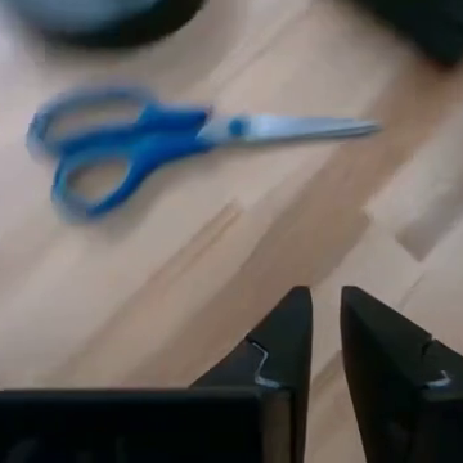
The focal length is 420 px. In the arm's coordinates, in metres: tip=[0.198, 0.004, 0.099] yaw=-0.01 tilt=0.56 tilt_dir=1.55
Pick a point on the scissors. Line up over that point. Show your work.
Scissors: pixel (170, 134)
Where the gripper would land: (313, 317)
Error right in the picture ~ -0.081 m
Error up in the picture ~ 0.104 m
Picture right, in the arm's axes = (cos(yaw), sin(yaw)) = (cos(-0.01), sin(-0.01)) = (1.000, -0.010)
Picture up, in the arm's axes = (-sin(yaw), cos(yaw)) = (0.010, 1.000)
Move = error right * picture right + error up * picture up = -0.081 * (1.000, -0.010) + 0.104 * (0.010, 1.000) = (-0.080, 0.105) m
Goal = tip + move = (0.198, 0.004) + (-0.080, 0.105) = (0.118, 0.109) m
Distance to move = sqrt((-0.080)**2 + 0.105**2) = 0.132 m
Lined up before the move (within 0.02 m)? 0.132 >= 0.02, so no
